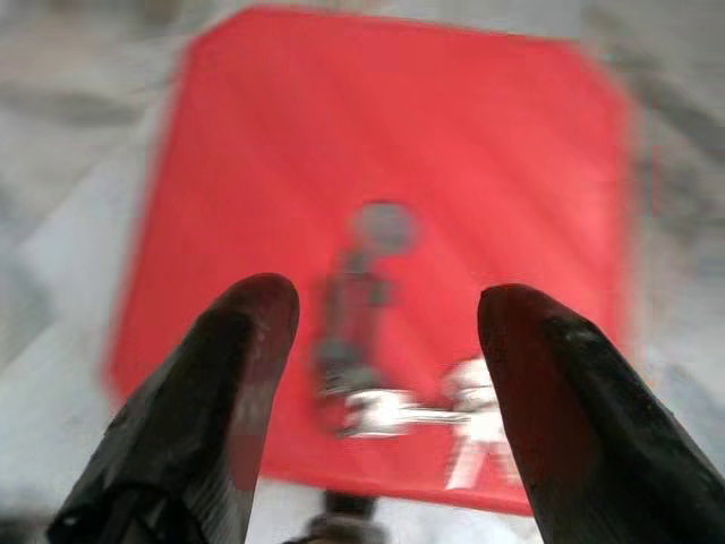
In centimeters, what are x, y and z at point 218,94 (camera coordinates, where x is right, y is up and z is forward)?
(-7.8, 9.3, 24.9)

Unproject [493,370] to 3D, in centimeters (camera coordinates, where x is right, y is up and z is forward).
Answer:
(2.8, -2.2, 9.5)

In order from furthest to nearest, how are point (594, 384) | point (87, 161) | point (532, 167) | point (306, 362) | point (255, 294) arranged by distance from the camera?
point (87, 161)
point (532, 167)
point (306, 362)
point (255, 294)
point (594, 384)

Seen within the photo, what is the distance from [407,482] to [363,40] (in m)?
0.23

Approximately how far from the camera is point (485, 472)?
0.680 feet

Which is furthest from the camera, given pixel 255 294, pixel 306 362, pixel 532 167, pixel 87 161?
pixel 87 161

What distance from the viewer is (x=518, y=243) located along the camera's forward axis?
0.23 m

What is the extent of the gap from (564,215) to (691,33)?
88.1 centimetres

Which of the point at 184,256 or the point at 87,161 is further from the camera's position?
the point at 87,161

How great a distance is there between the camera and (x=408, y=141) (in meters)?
0.24

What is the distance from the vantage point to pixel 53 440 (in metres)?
0.62

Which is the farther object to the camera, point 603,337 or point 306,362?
point 306,362

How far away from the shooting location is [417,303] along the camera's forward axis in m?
0.22

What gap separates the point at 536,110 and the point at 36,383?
0.71 metres

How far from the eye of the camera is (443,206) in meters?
0.24

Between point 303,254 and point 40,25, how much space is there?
90.2 centimetres

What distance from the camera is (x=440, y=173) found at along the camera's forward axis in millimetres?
241

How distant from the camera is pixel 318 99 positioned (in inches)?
9.81

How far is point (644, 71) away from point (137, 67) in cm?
91.3

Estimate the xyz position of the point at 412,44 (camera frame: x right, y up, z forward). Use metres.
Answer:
(0.030, 0.124, 0.258)

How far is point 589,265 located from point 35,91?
3.088ft

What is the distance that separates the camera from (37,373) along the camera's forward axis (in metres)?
0.63

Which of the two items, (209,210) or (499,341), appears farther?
(209,210)
